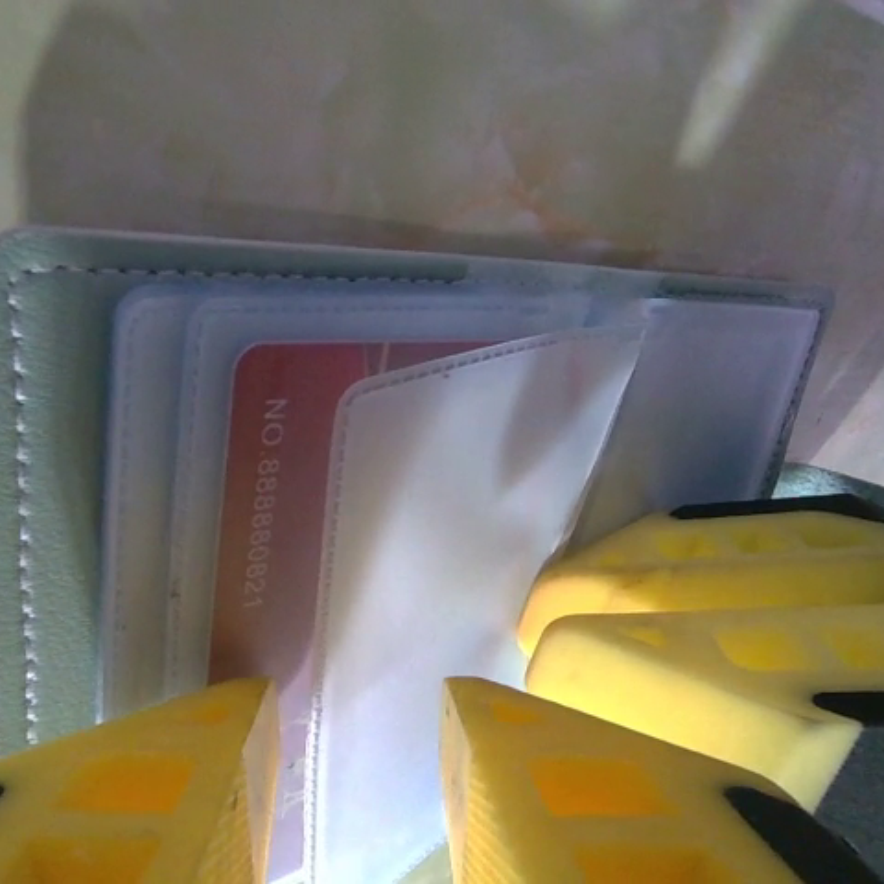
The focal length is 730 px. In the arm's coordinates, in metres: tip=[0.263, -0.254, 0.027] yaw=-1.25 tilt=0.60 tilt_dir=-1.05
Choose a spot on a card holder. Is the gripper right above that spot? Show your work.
Card holder: at (37, 461)
Where the gripper would land: (333, 641)
Error right in the picture ≈ -0.032 m
Error up in the picture ≈ 0.033 m
Picture right, in the arm's axes = (cos(yaw), sin(yaw)) = (cos(-1.25), sin(-1.25)) = (0.315, -0.949)
Picture up, in the arm's axes = (-sin(yaw), cos(yaw)) = (0.949, 0.315)
Move = error right * picture right + error up * picture up = -0.032 * (0.315, -0.949) + 0.033 * (0.949, 0.315) = (0.021, 0.041) m
New position = tip + move = (0.263, -0.254) + (0.021, 0.041) = (0.284, -0.213) m
Length of the move = sqrt(0.021^2 + 0.041^2) = 0.046 m
Lined up (within 0.02 m)? 0.046 >= 0.02, so no
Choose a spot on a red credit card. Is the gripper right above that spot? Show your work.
Red credit card: at (267, 535)
Where the gripper would land: (333, 641)
Error right in the picture ≈ -0.009 m
Error up in the picture ≈ 0.020 m
Picture right, in the arm's axes = (cos(yaw), sin(yaw)) = (cos(-1.25), sin(-1.25)) = (0.315, -0.949)
Picture up, in the arm's axes = (-sin(yaw), cos(yaw)) = (0.949, 0.315)
Move = error right * picture right + error up * picture up = -0.009 * (0.315, -0.949) + 0.020 * (0.949, 0.315) = (0.016, 0.015) m
New position = tip + move = (0.263, -0.254) + (0.016, 0.015) = (0.279, -0.239) m
Length of the move = sqrt(0.016^2 + 0.015^2) = 0.022 m
Lined up (within 0.02 m)? 0.022 >= 0.02, so no
